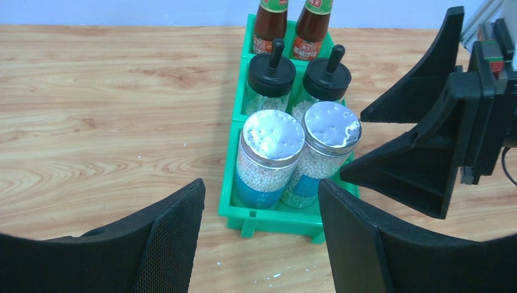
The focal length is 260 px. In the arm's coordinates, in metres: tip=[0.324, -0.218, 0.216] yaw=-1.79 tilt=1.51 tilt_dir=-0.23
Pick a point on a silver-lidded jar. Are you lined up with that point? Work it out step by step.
Silver-lidded jar: pixel (272, 140)
Spot straight below the gripper: (239, 264)
Error right in the picture: about 0.013 m
Error up in the picture: about 0.067 m
Picture right, in the arm's axes = (cos(yaw), sin(yaw)) = (cos(-1.79), sin(-1.79)) = (-0.217, -0.976)
Picture up, in the arm's axes = (-sin(yaw), cos(yaw)) = (0.976, -0.217)
Move = error right * picture right + error up * picture up = 0.013 * (-0.217, -0.976) + 0.067 * (0.976, -0.217) = (0.063, -0.027) m
Goal = tip + move = (0.324, -0.218) + (0.063, -0.027) = (0.387, -0.245) m
Length of the move = sqrt(0.063^2 + (-0.027)^2) = 0.069 m
Lined up (within 0.02 m)? 0.069 >= 0.02, so no
